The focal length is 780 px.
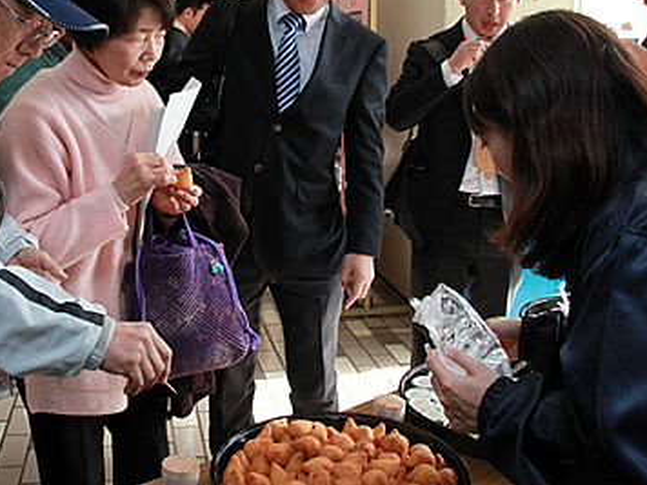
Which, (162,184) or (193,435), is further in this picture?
(193,435)

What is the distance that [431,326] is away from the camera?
5.26 ft

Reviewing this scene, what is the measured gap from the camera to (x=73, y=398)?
1.71 metres

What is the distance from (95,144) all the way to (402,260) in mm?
3565

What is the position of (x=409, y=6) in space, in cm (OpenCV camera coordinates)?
(52, -143, 478)

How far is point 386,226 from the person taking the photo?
539 centimetres

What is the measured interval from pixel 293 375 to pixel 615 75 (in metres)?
1.61

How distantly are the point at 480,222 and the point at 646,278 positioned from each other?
175cm

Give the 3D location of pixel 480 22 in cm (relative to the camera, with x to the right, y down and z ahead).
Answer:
(54, -76, 274)

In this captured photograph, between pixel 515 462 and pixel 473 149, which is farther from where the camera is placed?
pixel 473 149

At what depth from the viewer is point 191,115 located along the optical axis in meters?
2.37

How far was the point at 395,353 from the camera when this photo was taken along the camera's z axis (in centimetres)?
435

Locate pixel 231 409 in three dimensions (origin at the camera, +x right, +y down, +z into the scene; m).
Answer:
(-0.28, 0.51, 2.37)

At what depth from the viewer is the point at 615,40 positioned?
3.74 feet

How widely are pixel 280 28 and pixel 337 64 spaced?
21 cm

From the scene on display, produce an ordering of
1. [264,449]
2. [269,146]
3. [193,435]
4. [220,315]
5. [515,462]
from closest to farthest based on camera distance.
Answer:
[515,462] → [264,449] → [220,315] → [269,146] → [193,435]

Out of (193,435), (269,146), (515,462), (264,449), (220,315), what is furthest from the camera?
(193,435)

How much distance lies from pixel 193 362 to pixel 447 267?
1222 millimetres

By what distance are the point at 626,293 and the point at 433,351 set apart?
448 millimetres

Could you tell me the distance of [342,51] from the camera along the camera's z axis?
2340 millimetres

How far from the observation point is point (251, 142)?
2.32 meters

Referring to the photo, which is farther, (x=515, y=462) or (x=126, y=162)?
(x=126, y=162)

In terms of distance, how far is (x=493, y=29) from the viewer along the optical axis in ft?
9.02
